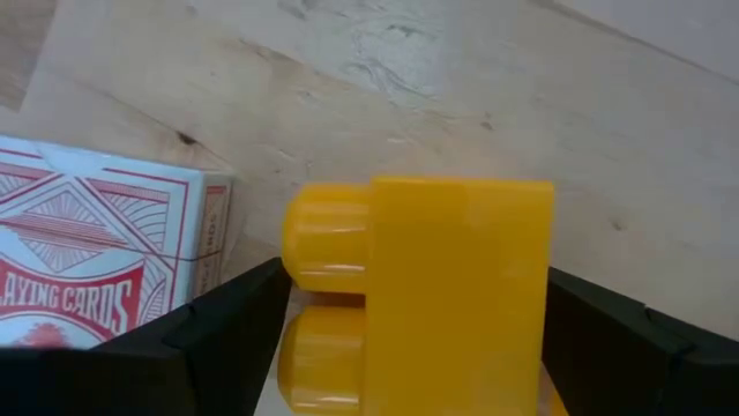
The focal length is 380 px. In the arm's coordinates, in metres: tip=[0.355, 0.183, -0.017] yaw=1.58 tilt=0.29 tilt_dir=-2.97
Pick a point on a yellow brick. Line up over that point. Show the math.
Yellow brick: at (433, 289)
Going straight down, the gripper lands at: (405, 273)
Gap right in the image ≈ 0.005 m
Gap up in the image ≈ 0.004 m
Image right, in the arm's axes = (cos(yaw), sin(yaw)) = (cos(1.58), sin(1.58)) = (-0.009, 1.000)
Image up, in the arm's axes = (-sin(yaw), cos(yaw)) = (-1.000, -0.009)
Move = gap right × image right + gap up × image up = 0.005 × (-0.009, 1.000) + 0.004 × (-1.000, -0.009) = (-0.004, 0.005) m
New position = tip + move = (0.355, 0.183) + (-0.004, 0.005) = (0.351, 0.188) m
Length of the move = √((-0.004)² + 0.005²) = 0.006 m
Lined up before moving (within 0.02 m)? 0.006 < 0.02, so yes
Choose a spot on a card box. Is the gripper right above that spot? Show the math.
Card box: at (92, 272)
Going straight down, the gripper lands at: (405, 273)
Gap right in the image ≈ -0.077 m
Gap up in the image ≈ 0.005 m
Image right, in the arm's axes = (cos(yaw), sin(yaw)) = (cos(1.58), sin(1.58)) = (-0.009, 1.000)
Image up, in the arm's axes = (-sin(yaw), cos(yaw)) = (-1.000, -0.009)
Move = gap right × image right + gap up × image up = -0.077 × (-0.009, 1.000) + 0.005 × (-1.000, -0.009) = (-0.004, -0.077) m
New position = tip + move = (0.355, 0.183) + (-0.004, -0.077) = (0.351, 0.106) m
Length of the move = √((-0.004)² + (-0.077)²) = 0.077 m
Lined up (within 0.02 m)? 0.077 ≥ 0.02, so no
